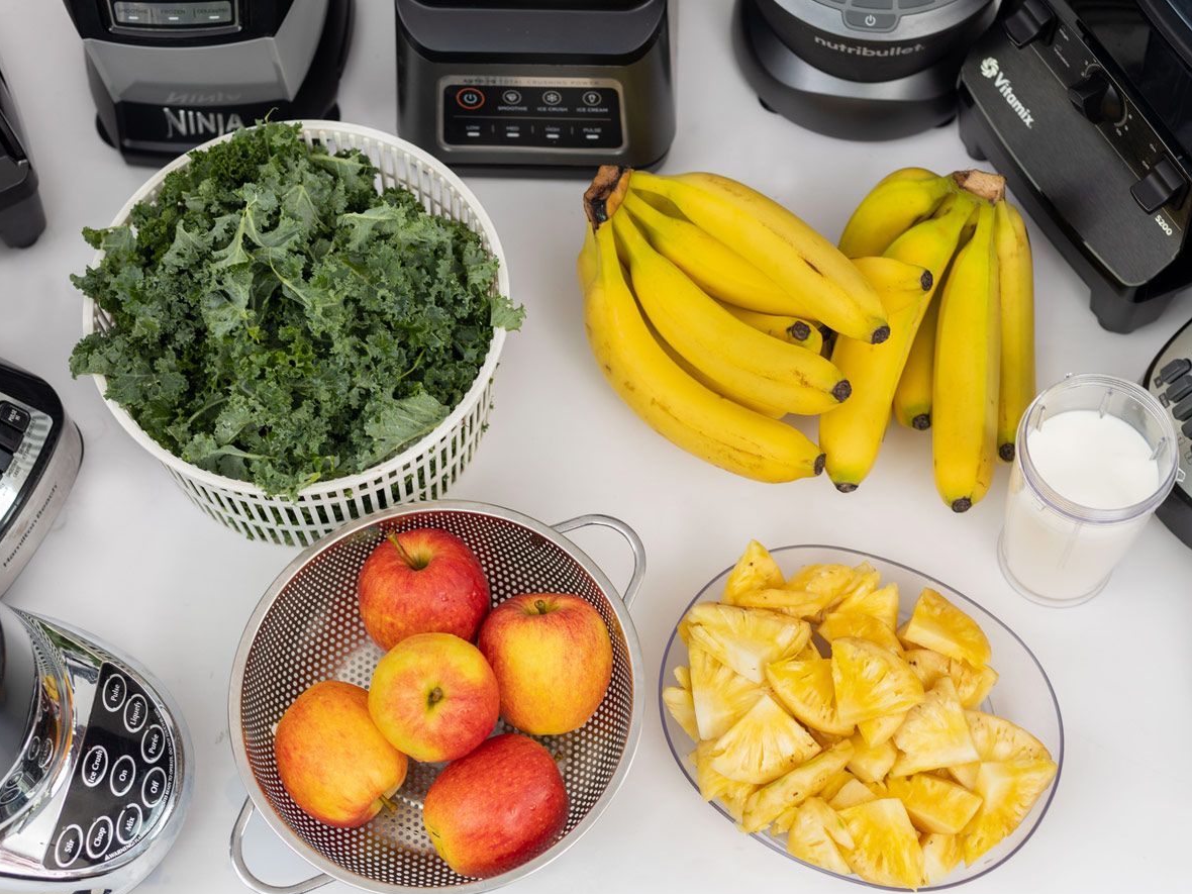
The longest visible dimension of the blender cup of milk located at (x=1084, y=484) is 0.13 metres.
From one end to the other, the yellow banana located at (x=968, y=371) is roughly 0.18 metres.
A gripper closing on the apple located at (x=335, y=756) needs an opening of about 0.08 metres.
